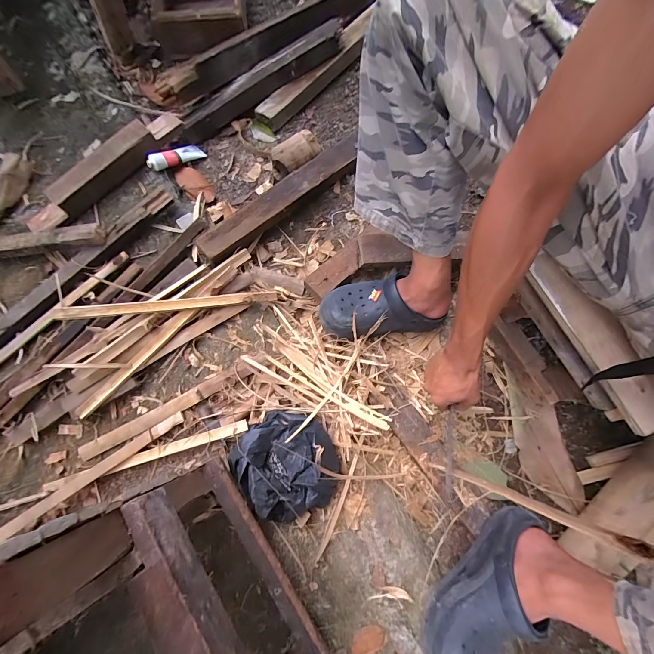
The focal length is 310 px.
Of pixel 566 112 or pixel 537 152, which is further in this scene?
pixel 537 152

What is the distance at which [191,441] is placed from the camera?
55.9 centimetres

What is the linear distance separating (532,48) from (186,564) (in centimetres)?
62.4

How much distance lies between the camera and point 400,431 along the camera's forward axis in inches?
23.41

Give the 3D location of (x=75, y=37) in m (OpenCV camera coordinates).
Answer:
(-0.641, -0.736, 0.796)

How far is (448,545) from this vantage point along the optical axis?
0.598 metres

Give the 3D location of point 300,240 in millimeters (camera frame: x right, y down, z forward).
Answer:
(-62, -203, 732)

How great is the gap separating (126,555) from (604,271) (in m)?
0.578

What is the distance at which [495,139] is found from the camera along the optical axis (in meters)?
0.349

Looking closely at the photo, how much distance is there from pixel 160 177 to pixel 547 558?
1.014 m

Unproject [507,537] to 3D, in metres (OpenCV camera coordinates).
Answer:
(0.287, 0.335, 0.499)

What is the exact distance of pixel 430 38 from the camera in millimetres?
321

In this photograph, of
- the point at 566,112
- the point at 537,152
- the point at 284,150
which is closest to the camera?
the point at 566,112

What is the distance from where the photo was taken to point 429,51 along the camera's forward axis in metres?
0.324

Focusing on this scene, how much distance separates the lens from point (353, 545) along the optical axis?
551 mm

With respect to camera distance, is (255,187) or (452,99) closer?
(452,99)

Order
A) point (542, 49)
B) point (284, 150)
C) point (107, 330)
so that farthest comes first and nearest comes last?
point (284, 150) > point (107, 330) > point (542, 49)

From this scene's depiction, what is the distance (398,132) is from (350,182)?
1.242 feet

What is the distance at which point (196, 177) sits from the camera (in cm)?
74.6

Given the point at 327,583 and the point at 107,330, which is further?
the point at 107,330

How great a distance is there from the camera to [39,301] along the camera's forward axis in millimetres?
645

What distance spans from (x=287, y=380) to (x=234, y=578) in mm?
342

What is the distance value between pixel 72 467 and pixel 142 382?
0.189 metres
